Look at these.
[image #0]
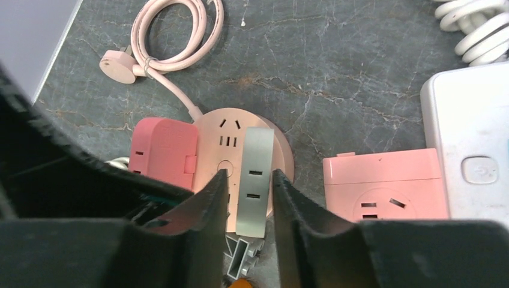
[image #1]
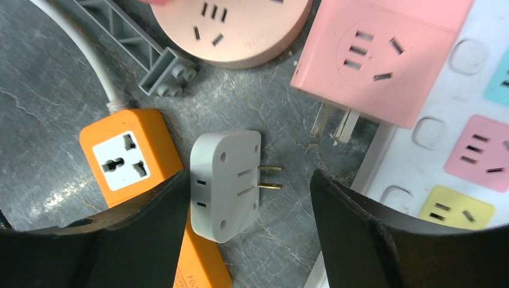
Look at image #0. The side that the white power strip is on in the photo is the right.
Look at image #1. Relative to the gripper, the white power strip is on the right.
